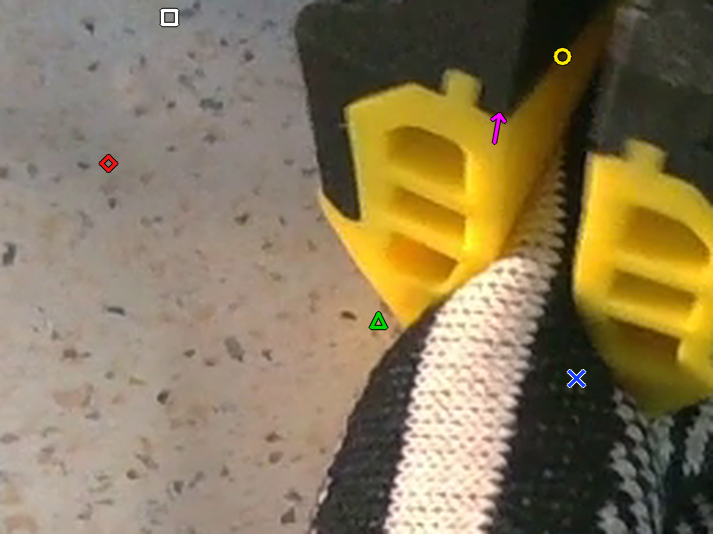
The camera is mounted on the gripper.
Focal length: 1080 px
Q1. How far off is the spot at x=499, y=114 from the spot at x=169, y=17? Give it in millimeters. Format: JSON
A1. {"value_mm": 110}

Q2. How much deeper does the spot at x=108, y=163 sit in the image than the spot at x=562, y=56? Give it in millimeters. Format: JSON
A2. {"value_mm": 73}

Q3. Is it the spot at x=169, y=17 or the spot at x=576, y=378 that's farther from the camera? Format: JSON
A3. {"value": "spot at x=169, y=17"}

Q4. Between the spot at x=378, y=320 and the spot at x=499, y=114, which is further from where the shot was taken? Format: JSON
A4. {"value": "spot at x=378, y=320"}

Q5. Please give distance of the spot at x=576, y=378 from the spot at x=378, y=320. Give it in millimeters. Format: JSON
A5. {"value_mm": 63}

